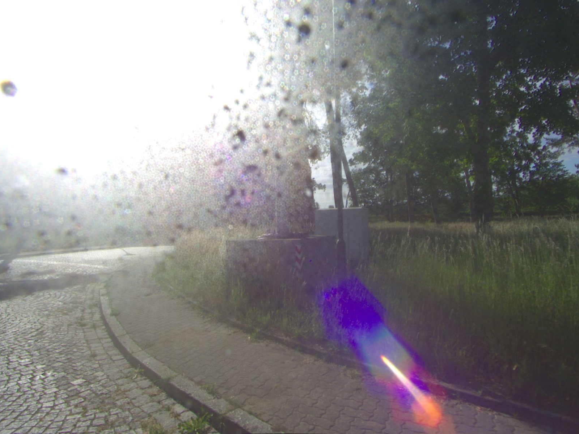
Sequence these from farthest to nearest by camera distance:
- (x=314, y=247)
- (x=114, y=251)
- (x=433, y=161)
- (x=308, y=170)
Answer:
1. (x=114, y=251)
2. (x=433, y=161)
3. (x=308, y=170)
4. (x=314, y=247)

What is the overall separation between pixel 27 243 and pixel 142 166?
24.3 meters

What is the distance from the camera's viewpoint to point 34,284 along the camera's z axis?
30.7ft

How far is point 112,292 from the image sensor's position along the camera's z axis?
7723 millimetres

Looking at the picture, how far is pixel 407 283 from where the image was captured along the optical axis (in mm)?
4530

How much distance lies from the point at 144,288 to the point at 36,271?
253 inches

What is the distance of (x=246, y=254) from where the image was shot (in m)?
5.65

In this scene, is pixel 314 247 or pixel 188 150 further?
pixel 188 150

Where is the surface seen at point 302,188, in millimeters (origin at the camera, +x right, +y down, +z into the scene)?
(448, -976, 12598)

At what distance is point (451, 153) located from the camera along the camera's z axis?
49.5 ft

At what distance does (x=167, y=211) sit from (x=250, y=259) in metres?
44.5

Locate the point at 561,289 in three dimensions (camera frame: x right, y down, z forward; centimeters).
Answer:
(276, 71, 367)

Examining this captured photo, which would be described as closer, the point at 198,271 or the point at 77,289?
the point at 198,271

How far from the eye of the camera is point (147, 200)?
44336 mm

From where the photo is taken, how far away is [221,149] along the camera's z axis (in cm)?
1872

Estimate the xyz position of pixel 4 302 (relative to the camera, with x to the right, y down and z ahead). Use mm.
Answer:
(-5763, 1659, 7021)

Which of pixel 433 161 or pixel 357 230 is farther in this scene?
pixel 433 161

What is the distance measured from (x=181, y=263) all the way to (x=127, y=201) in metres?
37.0

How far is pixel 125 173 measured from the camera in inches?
1633

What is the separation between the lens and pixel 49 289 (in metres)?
8.80

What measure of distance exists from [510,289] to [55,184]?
5593 cm

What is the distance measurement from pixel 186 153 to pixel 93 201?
1381 cm

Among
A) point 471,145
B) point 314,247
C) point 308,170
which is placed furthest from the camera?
point 471,145
